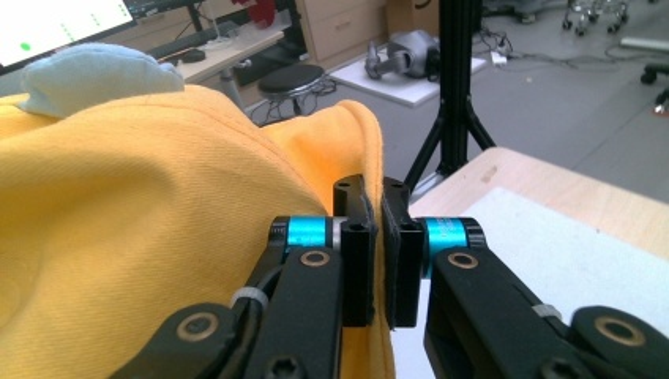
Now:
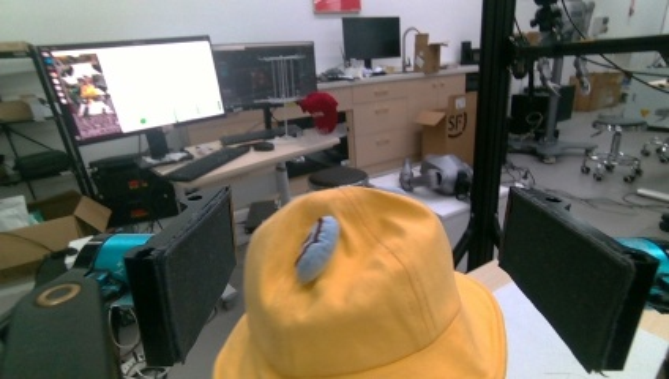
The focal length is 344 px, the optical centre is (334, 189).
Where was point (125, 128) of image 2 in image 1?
[5, 61]
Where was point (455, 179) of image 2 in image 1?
[425, 58]
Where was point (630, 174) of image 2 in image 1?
[615, 23]
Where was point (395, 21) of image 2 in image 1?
out of view
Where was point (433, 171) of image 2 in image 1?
[400, 52]
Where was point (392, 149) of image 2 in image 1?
[354, 32]
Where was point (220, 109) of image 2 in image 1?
[125, 16]
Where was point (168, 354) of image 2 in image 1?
on the gripper
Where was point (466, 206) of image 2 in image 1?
[438, 88]
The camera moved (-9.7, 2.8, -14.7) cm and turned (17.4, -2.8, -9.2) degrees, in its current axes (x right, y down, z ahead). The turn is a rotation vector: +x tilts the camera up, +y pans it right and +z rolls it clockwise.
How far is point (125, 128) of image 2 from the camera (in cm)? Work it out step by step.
Match in image 1: (5, 61)
Lens distortion: small
Without the rotation = (5, 61) rotated by (-17.4, 2.8, 9.2) degrees = (73, 131)
Shift in x = 73 - 125 = -52 px
Pixels from centre = 73 - 334 = -261 px
Depth = (focal length · move right - pixels from centre · move ahead) / shift = (344 · (-9.7) - (-261) · (-14.7)) / (-52) = (-3336.8 - 3836.7) / (-52) = -7173.5 / (-52) = 138.0 cm
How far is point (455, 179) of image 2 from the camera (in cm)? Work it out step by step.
Match in image 1: (425, 58)
Lens distortion: small
Without the rotation = (425, 58) rotated by (-17.4, 2.8, 9.2) degrees = (448, 183)
Shift in x = 448 - 455 = -7 px, too small to triangulate
Depth ≈ 238.3 cm
